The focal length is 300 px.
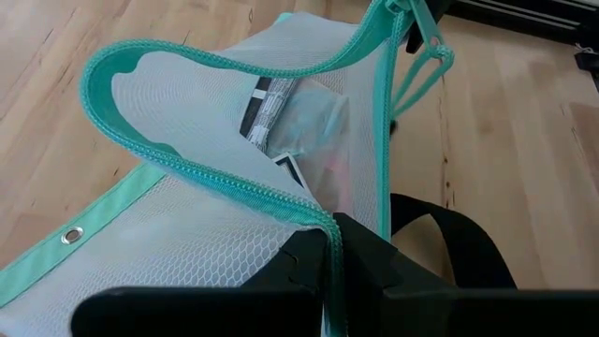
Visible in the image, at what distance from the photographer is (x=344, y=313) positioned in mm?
84

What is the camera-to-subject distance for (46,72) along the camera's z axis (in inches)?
10.82

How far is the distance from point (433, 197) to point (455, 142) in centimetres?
7.3

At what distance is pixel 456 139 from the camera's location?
319 millimetres

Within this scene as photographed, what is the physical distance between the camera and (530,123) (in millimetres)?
345

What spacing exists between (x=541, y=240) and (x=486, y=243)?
0.275 ft

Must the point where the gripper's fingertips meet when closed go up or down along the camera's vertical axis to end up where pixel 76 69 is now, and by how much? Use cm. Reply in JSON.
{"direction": "up", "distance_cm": 11.4}

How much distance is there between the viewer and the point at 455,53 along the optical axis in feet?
1.236

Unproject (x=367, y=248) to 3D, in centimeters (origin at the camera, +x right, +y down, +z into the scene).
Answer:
(1.6, 1.9, 7.5)

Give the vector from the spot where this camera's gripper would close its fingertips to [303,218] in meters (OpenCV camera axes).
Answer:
(-0.010, -0.004, -0.016)

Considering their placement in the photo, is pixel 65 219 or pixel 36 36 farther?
pixel 36 36

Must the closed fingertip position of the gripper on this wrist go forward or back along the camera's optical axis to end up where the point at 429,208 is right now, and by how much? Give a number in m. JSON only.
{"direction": "forward", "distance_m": 0.156}

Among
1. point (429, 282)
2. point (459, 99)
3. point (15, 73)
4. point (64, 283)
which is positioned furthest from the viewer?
point (459, 99)

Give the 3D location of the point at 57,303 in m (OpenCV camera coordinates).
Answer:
(-0.154, 0.084, 0.189)

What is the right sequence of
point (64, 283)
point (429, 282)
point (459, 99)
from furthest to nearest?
point (459, 99), point (64, 283), point (429, 282)

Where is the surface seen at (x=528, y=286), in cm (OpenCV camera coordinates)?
(19.8, 10.1, 26.2)

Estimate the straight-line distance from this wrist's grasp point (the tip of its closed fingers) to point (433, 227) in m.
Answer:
0.198

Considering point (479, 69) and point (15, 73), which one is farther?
point (479, 69)

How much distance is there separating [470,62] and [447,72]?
4.1 centimetres

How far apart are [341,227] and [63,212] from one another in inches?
9.39

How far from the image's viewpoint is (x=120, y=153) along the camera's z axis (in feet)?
0.836

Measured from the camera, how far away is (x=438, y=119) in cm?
32.6

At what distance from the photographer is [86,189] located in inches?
9.38

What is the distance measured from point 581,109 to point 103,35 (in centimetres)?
55.1

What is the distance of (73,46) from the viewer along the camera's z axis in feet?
0.955

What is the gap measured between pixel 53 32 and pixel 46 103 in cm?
8.5

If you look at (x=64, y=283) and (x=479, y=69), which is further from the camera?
(x=479, y=69)
